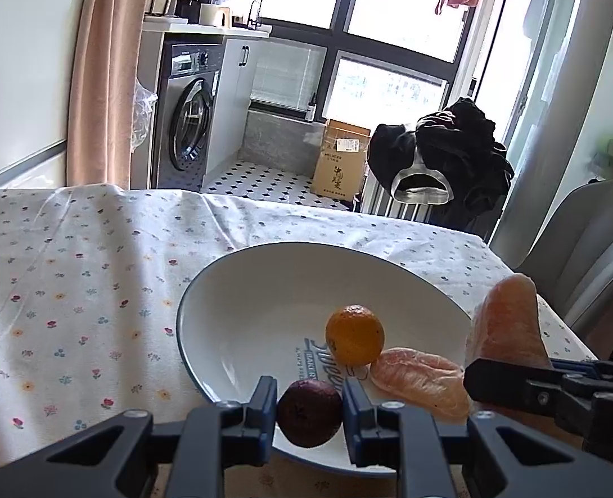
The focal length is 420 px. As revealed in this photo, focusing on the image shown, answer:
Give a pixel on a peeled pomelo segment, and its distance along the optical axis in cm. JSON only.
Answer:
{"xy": [420, 376], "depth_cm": 24.1}

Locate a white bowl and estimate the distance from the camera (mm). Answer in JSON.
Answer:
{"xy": [255, 317], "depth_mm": 281}

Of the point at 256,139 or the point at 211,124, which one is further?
the point at 256,139

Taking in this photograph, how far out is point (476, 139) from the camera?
1.14 meters

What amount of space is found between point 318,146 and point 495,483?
2.75 m

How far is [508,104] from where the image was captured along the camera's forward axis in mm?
1433

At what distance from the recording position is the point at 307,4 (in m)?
2.45

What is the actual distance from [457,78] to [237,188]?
1541 millimetres

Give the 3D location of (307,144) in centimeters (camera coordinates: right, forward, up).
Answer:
(0.8, 273.5, 70.0)

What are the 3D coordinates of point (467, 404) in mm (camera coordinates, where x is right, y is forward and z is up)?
(94, 218, -89)

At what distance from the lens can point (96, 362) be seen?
8.92 inches

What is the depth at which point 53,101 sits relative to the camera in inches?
34.77

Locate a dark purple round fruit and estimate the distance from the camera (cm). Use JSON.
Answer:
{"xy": [309, 413], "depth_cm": 12.4}

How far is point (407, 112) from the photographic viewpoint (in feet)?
8.71

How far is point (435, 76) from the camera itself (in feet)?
8.06

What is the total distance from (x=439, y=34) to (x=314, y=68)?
856 mm

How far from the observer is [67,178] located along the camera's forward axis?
103.6 cm

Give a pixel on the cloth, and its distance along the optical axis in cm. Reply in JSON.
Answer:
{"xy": [7, 306], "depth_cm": 24.3}

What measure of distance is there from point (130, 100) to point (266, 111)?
169.2 centimetres

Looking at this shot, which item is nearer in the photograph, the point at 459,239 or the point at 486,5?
the point at 459,239

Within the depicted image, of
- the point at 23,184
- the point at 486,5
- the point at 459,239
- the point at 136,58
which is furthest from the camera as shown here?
the point at 486,5

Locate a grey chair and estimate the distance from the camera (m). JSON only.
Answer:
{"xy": [598, 244], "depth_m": 0.939}
